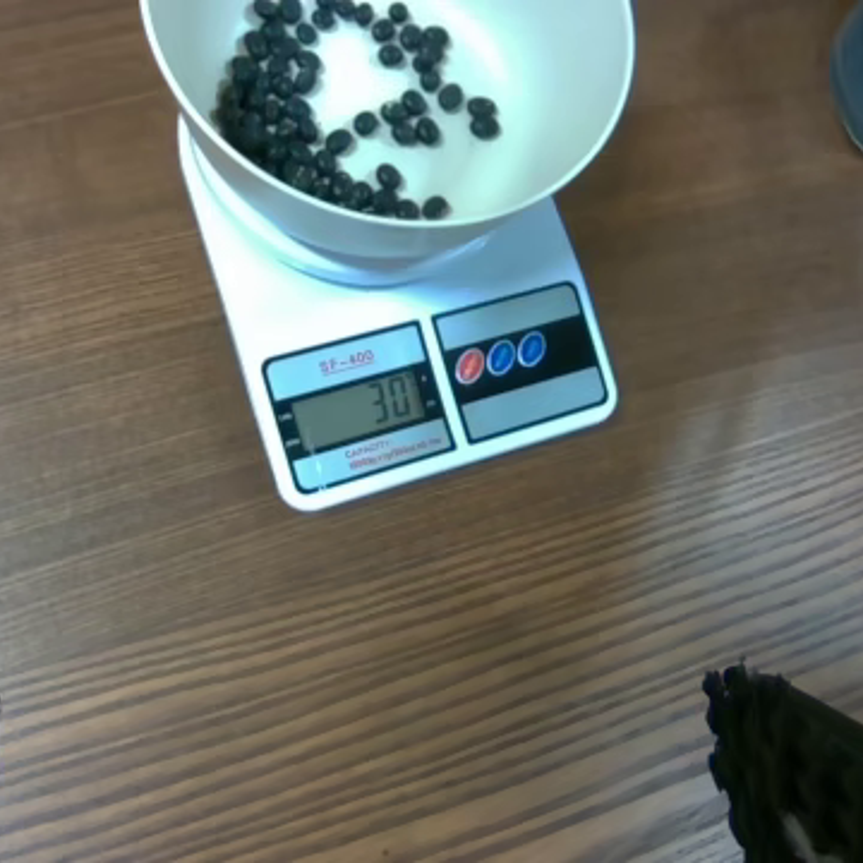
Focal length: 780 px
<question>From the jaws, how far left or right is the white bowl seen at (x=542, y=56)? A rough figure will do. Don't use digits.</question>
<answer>seven centimetres to the right</answer>
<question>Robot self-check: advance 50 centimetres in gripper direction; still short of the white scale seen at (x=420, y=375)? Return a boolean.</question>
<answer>false</answer>
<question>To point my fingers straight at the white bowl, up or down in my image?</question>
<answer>up</answer>
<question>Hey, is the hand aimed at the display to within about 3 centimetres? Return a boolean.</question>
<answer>false</answer>
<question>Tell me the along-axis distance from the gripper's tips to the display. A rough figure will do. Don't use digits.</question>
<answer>twenty-one centimetres</answer>
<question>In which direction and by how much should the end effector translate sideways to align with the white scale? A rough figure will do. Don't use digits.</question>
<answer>two centimetres to the right</answer>
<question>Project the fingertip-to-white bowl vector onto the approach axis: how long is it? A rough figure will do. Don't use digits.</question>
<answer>twenty-seven centimetres</answer>
